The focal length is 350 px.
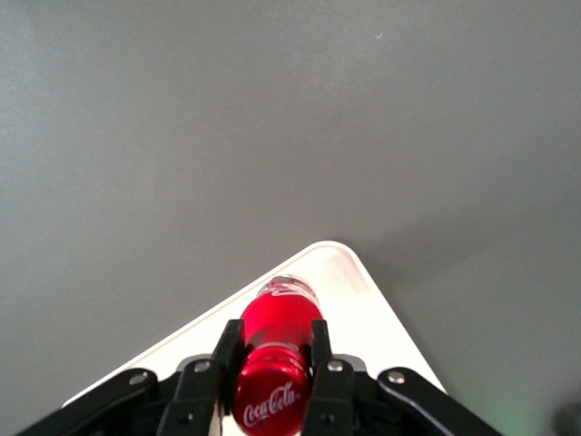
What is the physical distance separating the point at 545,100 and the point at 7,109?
51.7cm

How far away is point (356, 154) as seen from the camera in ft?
1.105

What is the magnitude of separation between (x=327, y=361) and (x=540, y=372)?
1.192ft

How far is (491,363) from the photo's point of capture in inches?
14.04

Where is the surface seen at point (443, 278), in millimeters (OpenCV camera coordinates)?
(148, 60, 348)

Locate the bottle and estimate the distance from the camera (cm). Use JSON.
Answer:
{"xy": [277, 327], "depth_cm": 13.5}

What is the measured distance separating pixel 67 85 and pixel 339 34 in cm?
26.6

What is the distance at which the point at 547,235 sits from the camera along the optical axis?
0.340 metres

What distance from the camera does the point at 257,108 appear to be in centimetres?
33.5

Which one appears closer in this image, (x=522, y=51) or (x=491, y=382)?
(x=522, y=51)

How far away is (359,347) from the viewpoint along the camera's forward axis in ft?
1.144

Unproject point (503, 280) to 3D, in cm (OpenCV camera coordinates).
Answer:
(20.8, 6.2, 34.6)

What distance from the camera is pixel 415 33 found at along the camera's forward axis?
12.78 inches

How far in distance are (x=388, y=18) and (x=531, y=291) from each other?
0.301 metres

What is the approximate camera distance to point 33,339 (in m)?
0.361

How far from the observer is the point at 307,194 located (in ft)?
1.122

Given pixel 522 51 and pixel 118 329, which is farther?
pixel 118 329
